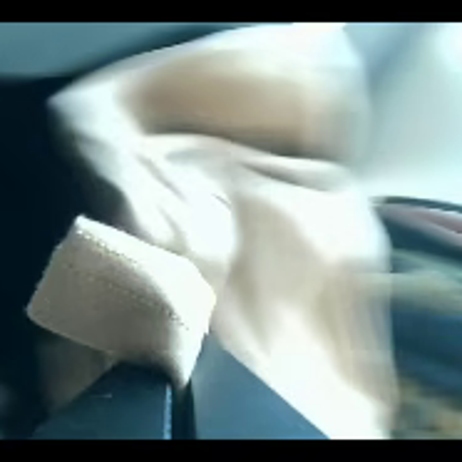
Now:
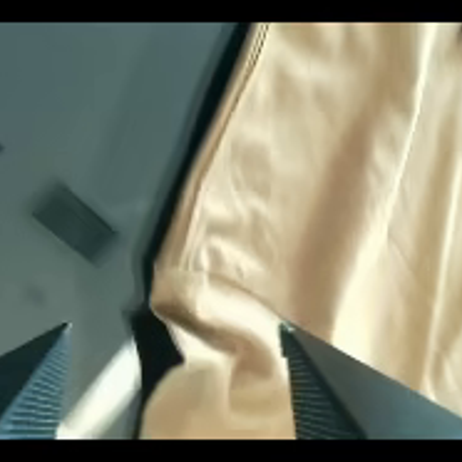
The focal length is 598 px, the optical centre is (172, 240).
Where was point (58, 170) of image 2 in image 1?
out of view
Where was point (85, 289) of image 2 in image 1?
out of view
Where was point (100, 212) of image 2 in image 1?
out of view
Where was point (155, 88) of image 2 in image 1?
out of view
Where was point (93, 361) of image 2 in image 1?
out of view
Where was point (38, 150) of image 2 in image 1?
out of view
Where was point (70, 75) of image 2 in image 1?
out of view
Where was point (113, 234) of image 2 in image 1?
out of view
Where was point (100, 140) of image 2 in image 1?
out of view
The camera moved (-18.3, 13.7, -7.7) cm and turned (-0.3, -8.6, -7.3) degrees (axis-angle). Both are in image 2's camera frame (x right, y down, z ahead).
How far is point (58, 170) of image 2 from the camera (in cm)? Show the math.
Same point in image 1: out of view, so can't triangulate
Estimated depth ~ 24.4 cm
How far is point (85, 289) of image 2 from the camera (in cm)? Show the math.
Same point in image 1: out of view, so can't triangulate
Estimated depth ~ 27.1 cm
